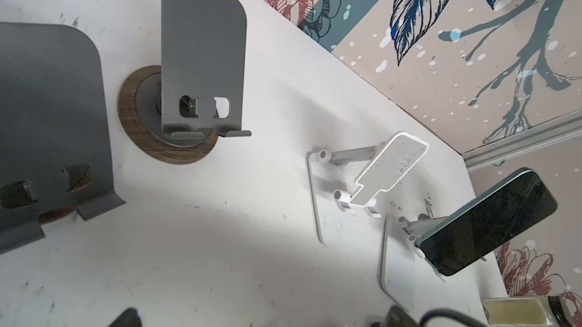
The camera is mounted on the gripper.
Suppose the phone was the goal and the gripper had been traveling to the left as the camera sees it. Has it stopped short or overshot?
overshot
Suppose a grasp at the current spot misses the phone. Seen from the camera, which side of the empty grasp is the phone on, left or right?
right
To get the grey stand located at column 3, row 124 out of the picture by the longest sideways route, do I slide it right or left?
right
